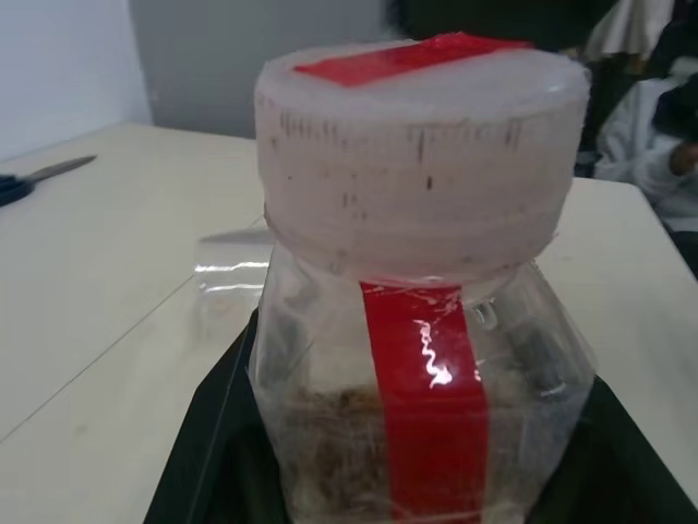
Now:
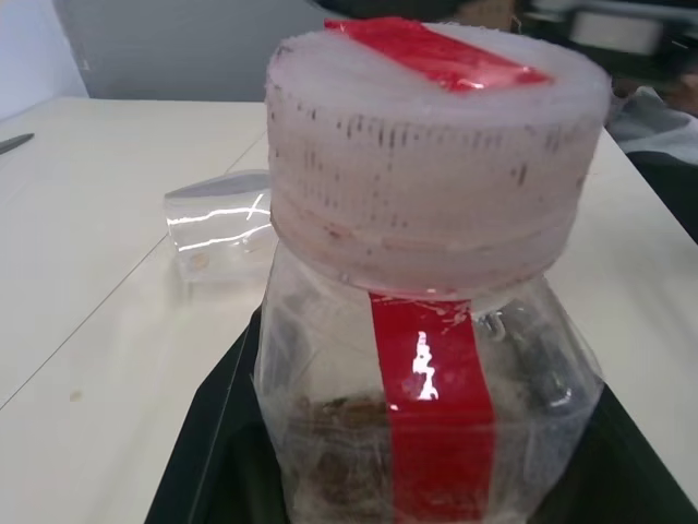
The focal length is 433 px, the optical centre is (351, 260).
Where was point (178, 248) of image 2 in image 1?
[203, 290]
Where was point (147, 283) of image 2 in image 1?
[171, 320]
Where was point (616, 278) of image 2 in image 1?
[640, 384]
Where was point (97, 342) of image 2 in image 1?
[113, 374]
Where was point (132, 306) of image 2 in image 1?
[152, 341]
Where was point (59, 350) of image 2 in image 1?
[77, 377]
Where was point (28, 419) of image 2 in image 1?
[36, 444]
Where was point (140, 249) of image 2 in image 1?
[170, 284]
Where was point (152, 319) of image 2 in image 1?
[168, 358]
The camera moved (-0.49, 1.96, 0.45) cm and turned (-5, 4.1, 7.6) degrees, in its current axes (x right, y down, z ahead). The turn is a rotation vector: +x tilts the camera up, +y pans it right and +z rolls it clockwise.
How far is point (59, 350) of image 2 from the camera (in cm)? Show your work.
In image 1: (77, 377)
Lens distortion: small
With the camera's turn undone = (77, 377) rotated by (5, -4.1, -7.6) degrees = (55, 380)
Shift in y = 380 - 350 = 30 px
Pixels from centre = 380 - 260 = 120 px
Depth = (focal length · move down - pixels from centre · move ahead) / shift = (433 · 1.96 - 120 · 0.45) / 30 = (848.68 - 54) / 30 = 794.68 / 30 = 26.5 cm
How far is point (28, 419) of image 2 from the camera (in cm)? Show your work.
In image 1: (36, 444)
Lens distortion: too large to triangulate
Estimated depth ≈ 22.1 cm
